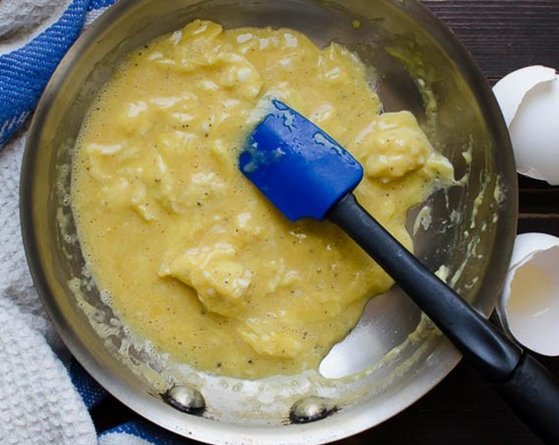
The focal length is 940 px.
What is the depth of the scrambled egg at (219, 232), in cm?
48.2
